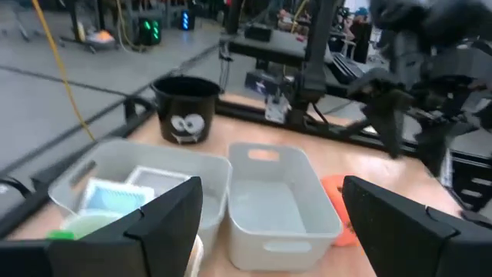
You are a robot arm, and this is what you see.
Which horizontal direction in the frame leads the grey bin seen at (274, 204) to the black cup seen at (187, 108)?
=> left
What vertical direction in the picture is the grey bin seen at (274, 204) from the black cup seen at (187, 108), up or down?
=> down
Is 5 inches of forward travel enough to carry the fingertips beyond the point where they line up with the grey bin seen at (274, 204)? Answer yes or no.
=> no
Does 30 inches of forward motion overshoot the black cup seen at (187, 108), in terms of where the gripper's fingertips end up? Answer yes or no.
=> yes
